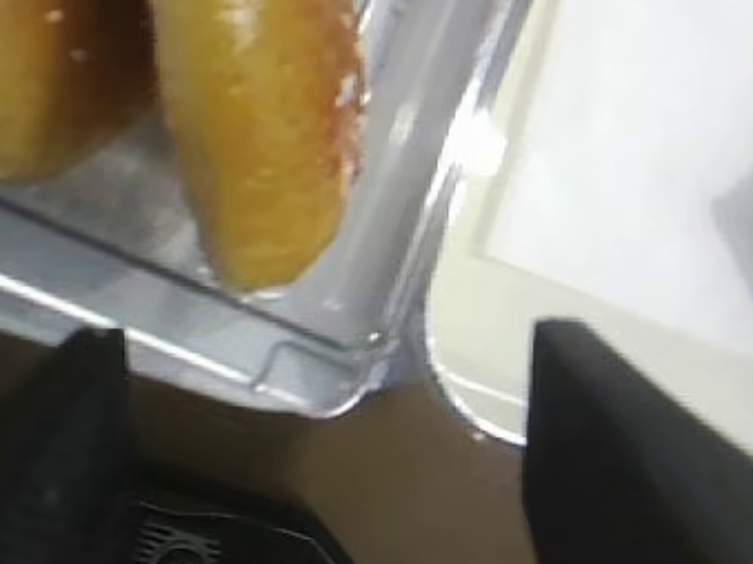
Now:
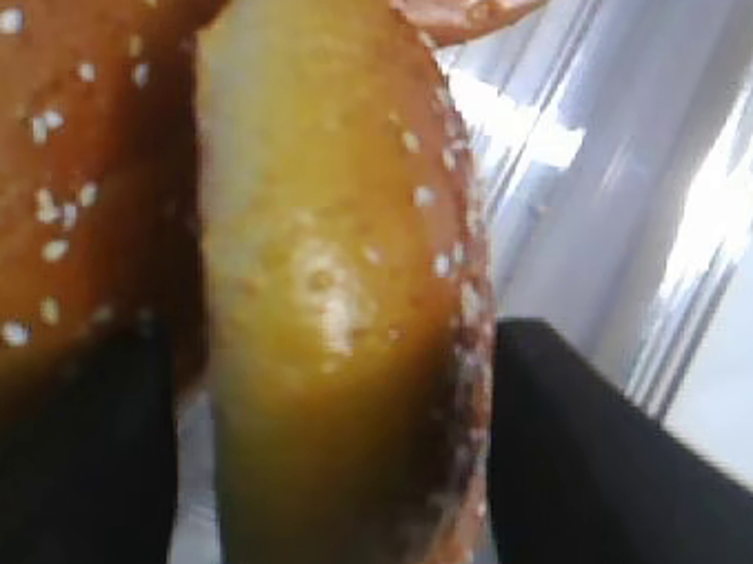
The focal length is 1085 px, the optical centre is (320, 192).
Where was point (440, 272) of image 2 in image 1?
out of view
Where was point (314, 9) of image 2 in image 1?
out of view
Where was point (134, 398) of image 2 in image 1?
on the gripper
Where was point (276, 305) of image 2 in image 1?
out of view
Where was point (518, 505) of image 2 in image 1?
on the gripper
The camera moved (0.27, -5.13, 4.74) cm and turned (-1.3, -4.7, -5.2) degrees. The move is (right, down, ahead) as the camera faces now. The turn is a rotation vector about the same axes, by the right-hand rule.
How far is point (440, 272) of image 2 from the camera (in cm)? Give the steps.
Same point in image 1: out of view, so can't triangulate
Depth by eye ≈ 11.4 cm
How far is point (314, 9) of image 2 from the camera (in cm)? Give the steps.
Same point in image 1: out of view, so can't triangulate
Depth by eye ≈ 11.9 cm
